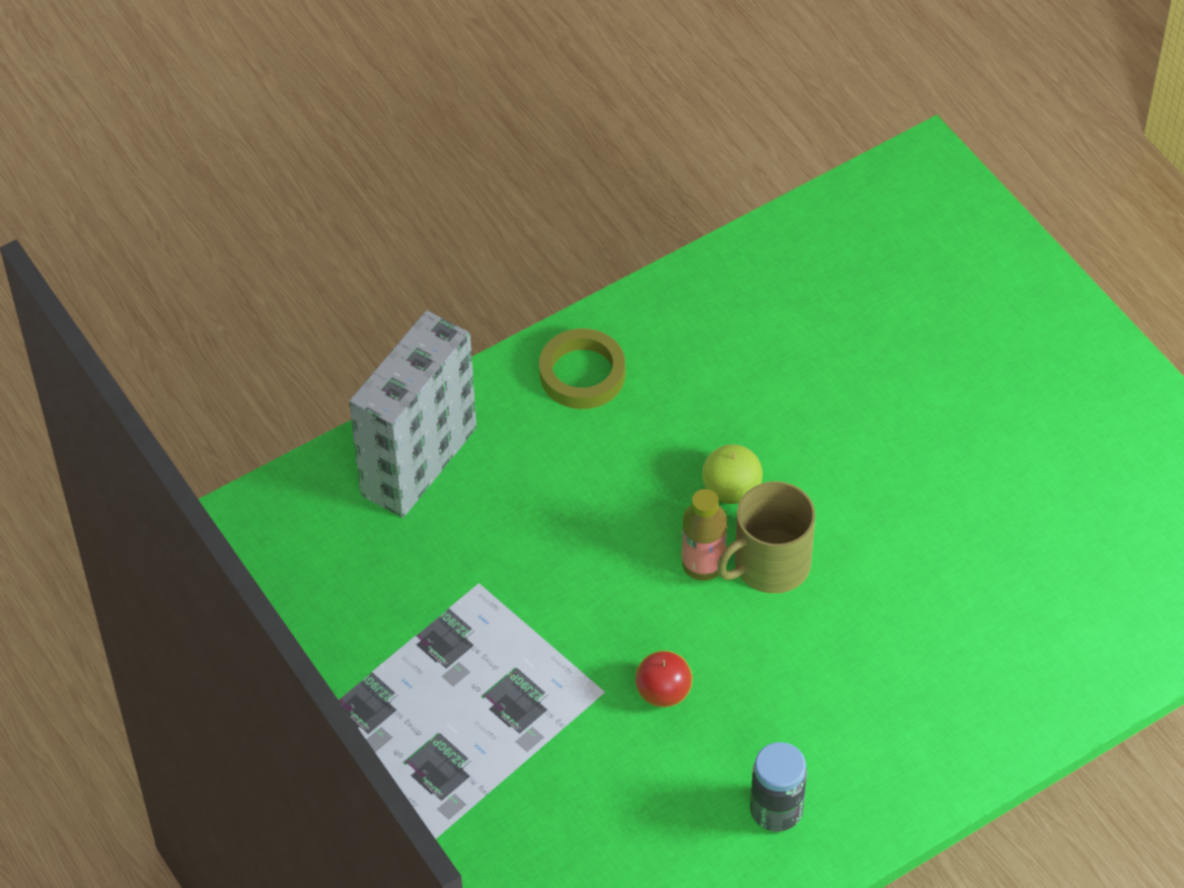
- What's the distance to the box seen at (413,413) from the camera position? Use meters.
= 3.67
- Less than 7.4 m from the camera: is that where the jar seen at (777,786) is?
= Yes
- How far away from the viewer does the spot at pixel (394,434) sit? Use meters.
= 3.64
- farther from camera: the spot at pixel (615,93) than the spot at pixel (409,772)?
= Yes
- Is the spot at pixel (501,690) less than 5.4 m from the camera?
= Yes
